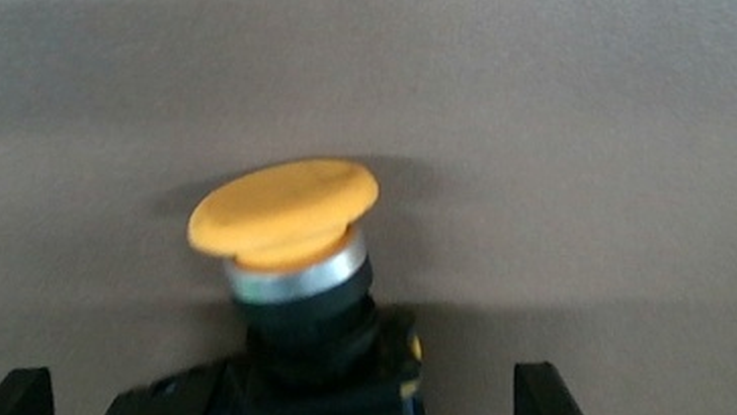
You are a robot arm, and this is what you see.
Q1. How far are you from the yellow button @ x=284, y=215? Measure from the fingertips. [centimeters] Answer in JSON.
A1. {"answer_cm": 3.9}

